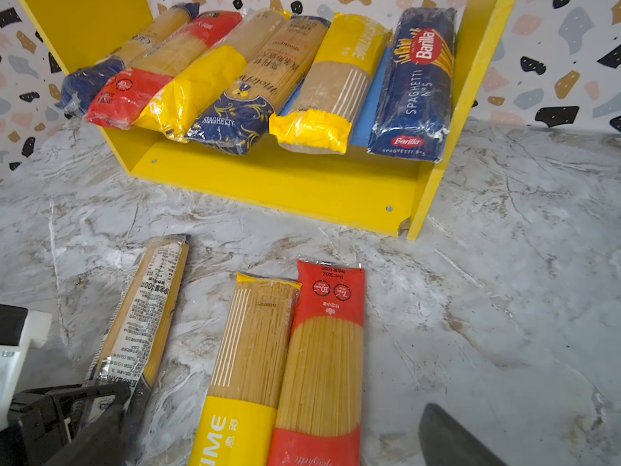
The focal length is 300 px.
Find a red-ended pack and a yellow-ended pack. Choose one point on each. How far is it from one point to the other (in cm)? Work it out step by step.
Red-ended pack: pixel (314, 449), depth ≈ 26.6 cm
Yellow-ended pack: pixel (185, 97), depth ≈ 34.0 cm
Offset in the image plane ≈ 35.8 cm
Depth offset = 34.0 − 26.6 = 7.4 cm
Total distance = √(offset in the image plane² + depth offset²) = √(35.8² + 7.4²) = 36.6 cm
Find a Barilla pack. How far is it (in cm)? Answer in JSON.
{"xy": [409, 134], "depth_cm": 26.6}
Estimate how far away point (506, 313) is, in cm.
34.3
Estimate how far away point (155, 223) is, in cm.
48.7
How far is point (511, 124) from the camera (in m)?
0.542
